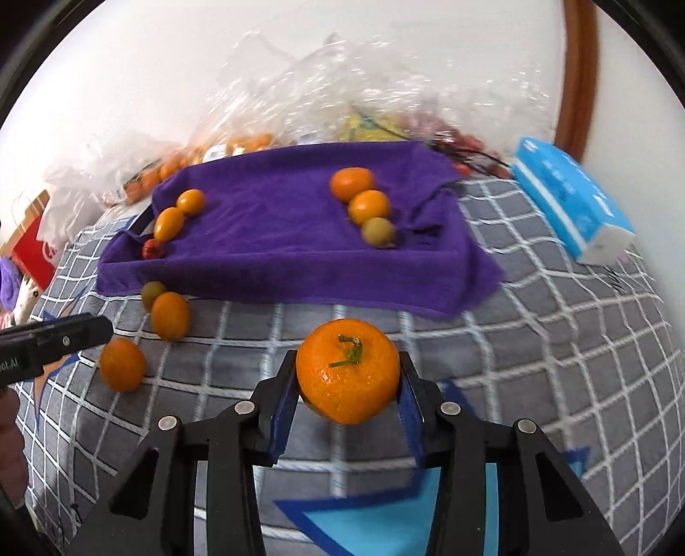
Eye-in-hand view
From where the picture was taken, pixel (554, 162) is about 186 millimetres away.
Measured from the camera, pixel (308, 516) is 89 millimetres away.
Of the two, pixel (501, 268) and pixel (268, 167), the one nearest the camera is pixel (501, 268).
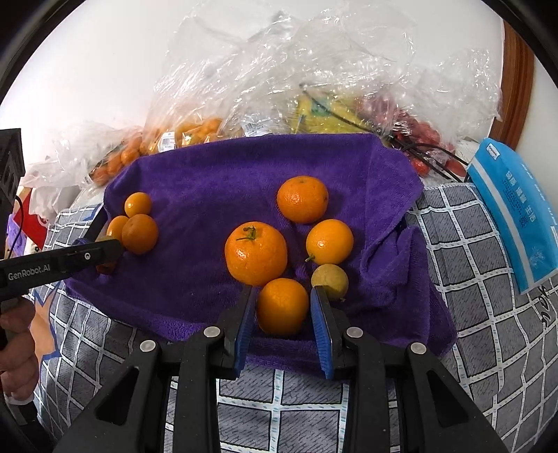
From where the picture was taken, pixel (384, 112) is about 193 millimetres away.
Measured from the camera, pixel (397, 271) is 114 millimetres away.
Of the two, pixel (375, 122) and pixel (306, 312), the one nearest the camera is pixel (306, 312).
